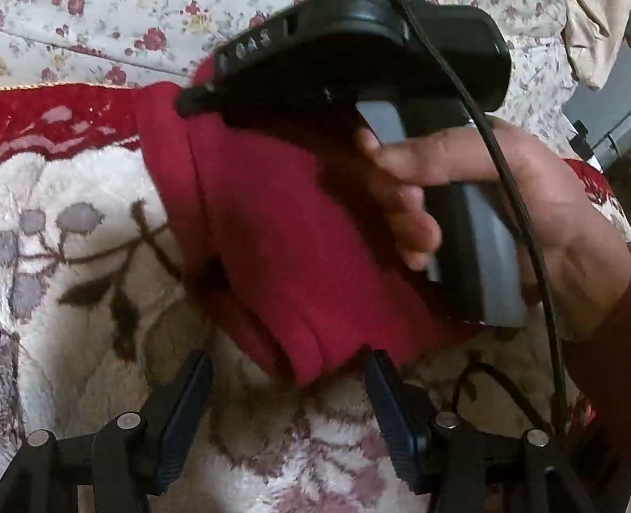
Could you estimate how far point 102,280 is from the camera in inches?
5.29

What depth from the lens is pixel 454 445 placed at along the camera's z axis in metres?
0.063

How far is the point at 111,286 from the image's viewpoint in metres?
0.135

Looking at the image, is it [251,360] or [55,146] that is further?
[55,146]

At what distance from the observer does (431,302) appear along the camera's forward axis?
6.45 inches

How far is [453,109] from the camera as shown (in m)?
0.120

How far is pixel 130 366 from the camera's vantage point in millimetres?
118

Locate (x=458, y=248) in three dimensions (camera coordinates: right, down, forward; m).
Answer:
(0.061, -0.004, 0.129)

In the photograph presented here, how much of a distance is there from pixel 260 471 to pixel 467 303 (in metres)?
0.115

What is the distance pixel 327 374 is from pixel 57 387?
128 mm

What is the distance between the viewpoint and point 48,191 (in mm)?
147

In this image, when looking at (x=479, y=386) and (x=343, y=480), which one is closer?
(x=343, y=480)

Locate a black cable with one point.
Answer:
(518,212)

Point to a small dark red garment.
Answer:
[289,233]

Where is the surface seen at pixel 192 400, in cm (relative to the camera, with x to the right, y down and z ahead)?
(-3.7, 4.3, 8.6)

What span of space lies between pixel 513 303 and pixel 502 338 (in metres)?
0.134

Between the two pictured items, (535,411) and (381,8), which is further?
(535,411)

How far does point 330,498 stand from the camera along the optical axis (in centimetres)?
12.1

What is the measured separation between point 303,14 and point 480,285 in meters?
0.126
